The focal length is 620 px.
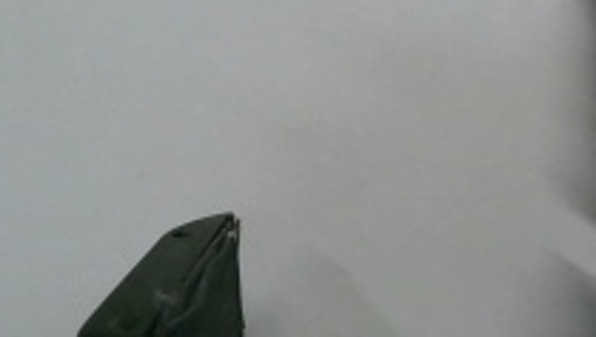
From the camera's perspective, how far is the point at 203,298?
7.6cm

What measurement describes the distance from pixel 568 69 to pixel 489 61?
18 millimetres

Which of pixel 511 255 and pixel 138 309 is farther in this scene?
pixel 511 255

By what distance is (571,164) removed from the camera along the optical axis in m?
0.120

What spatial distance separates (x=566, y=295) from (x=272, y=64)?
3.16 inches

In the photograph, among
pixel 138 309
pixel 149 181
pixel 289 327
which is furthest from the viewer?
pixel 149 181

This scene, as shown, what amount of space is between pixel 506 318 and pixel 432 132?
0.042 m

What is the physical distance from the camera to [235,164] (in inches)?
5.09

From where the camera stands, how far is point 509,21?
0.144 meters

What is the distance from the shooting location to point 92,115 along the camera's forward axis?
14.1 centimetres

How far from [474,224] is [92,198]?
0.075 meters

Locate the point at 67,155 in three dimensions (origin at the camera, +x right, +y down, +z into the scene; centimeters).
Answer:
(-4.7, -0.2, 13.5)

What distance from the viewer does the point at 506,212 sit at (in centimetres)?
11.6

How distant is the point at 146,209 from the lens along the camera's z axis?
0.411 feet

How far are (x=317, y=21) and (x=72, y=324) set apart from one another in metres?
0.085

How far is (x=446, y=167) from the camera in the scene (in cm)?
12.3

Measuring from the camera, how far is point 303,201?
0.402ft

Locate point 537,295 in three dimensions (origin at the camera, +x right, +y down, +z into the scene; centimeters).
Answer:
(4.3, 2.3, 10.6)

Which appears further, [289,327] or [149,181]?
[149,181]

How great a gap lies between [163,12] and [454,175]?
0.081 metres

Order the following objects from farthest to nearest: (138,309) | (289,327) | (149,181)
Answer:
(149,181)
(289,327)
(138,309)

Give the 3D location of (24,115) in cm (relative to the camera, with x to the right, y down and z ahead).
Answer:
(-5.8, -1.1, 14.2)
